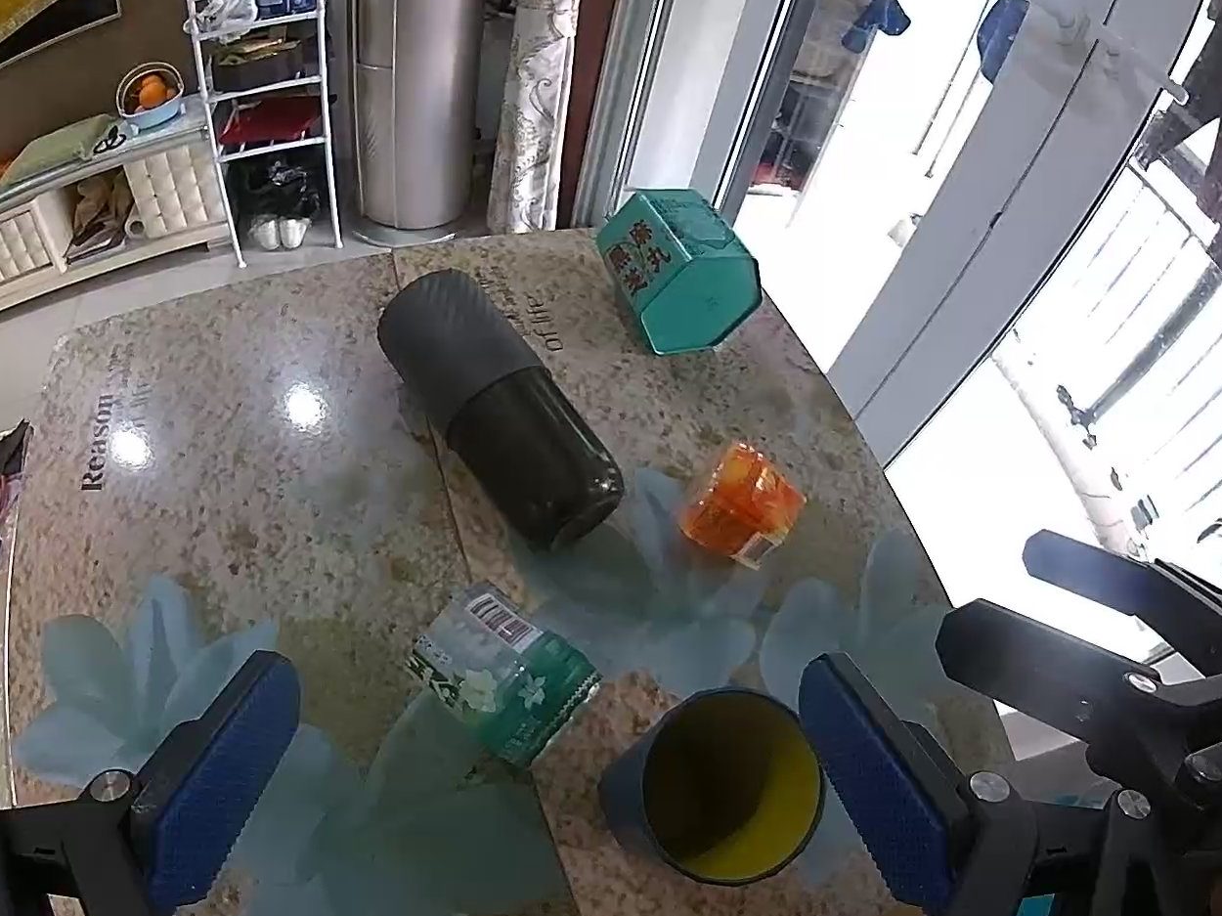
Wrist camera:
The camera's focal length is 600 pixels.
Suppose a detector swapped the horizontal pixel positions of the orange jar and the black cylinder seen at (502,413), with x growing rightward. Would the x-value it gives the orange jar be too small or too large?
Too small
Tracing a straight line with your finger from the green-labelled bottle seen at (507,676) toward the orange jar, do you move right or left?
Right
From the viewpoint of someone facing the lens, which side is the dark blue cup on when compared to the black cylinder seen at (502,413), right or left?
Left
